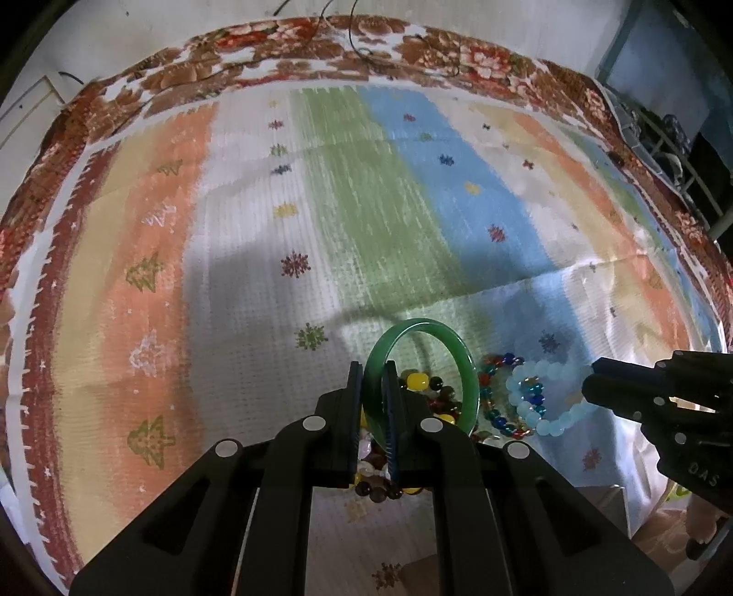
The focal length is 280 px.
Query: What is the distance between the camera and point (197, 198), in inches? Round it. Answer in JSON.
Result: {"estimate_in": 9}
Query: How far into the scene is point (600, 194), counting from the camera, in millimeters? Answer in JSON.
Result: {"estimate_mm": 364}
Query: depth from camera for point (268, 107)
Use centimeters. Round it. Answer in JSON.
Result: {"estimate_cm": 31}
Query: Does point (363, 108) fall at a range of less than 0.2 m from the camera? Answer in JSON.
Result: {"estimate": false}
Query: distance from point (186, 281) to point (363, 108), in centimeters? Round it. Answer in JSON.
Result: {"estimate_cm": 33}
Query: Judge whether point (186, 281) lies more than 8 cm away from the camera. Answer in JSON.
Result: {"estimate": true}
